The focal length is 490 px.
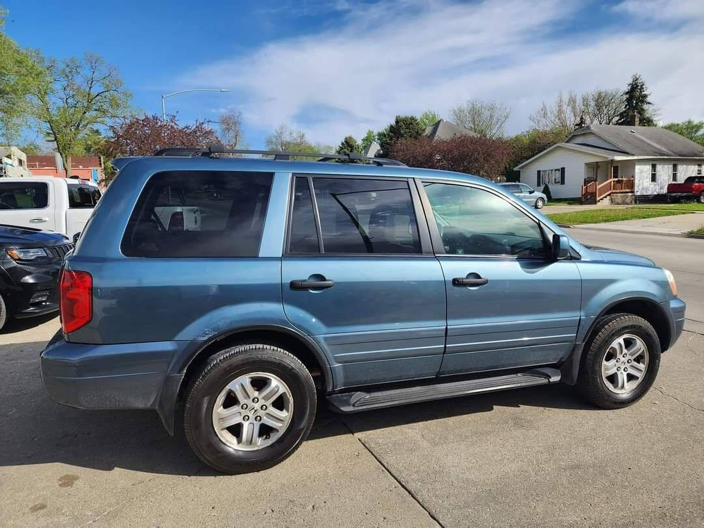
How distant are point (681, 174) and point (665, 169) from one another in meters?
2.05

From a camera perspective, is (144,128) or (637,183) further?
(637,183)

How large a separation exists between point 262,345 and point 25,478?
160cm

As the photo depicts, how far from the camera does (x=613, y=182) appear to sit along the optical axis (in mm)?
35031

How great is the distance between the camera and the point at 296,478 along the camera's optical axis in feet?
9.54

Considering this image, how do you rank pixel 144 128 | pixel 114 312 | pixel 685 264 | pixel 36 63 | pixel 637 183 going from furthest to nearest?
pixel 637 183
pixel 36 63
pixel 144 128
pixel 685 264
pixel 114 312

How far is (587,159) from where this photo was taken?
36.9 metres

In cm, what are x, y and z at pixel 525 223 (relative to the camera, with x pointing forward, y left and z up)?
(362, -127, 29)

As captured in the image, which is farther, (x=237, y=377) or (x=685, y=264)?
(x=685, y=264)

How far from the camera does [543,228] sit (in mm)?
3600

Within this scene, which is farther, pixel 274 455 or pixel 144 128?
pixel 144 128

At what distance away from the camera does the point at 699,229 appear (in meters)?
17.2

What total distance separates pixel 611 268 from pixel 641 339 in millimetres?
623

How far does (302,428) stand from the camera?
3.02 meters

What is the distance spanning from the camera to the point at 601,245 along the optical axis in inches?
555

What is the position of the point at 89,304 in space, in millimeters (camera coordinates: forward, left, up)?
(2645, 1404, -218)

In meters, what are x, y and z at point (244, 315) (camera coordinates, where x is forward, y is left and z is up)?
(2.79, 0.61, -0.29)

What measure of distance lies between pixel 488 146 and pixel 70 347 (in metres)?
36.5

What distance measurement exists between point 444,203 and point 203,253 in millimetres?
1670

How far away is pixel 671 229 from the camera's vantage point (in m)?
18.1

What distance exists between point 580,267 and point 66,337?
337 cm

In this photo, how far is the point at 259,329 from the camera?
9.39 feet

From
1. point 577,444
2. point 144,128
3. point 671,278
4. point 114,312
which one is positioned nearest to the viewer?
point 114,312
